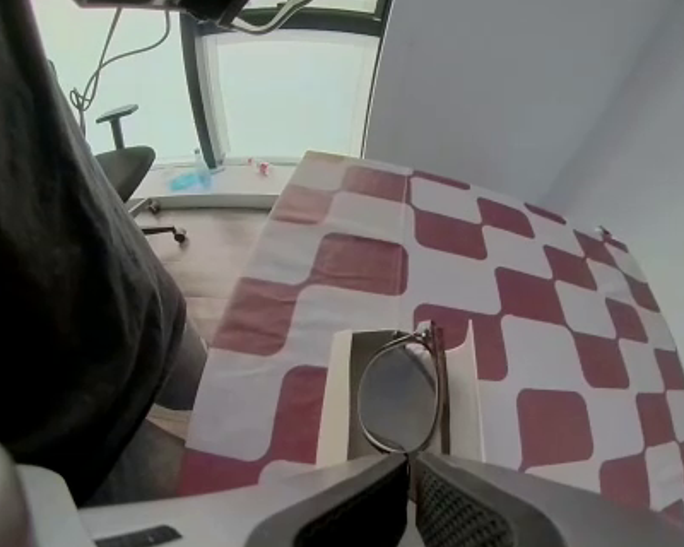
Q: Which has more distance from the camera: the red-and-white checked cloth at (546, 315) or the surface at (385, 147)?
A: surface at (385, 147)
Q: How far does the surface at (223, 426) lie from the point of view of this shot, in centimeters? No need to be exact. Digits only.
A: 15
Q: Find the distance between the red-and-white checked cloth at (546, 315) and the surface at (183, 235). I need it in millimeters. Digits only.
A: 1563
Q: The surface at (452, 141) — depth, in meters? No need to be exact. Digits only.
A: 1.11
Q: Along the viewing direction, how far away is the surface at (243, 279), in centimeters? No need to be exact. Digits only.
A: 23
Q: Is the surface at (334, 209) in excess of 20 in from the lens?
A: nope
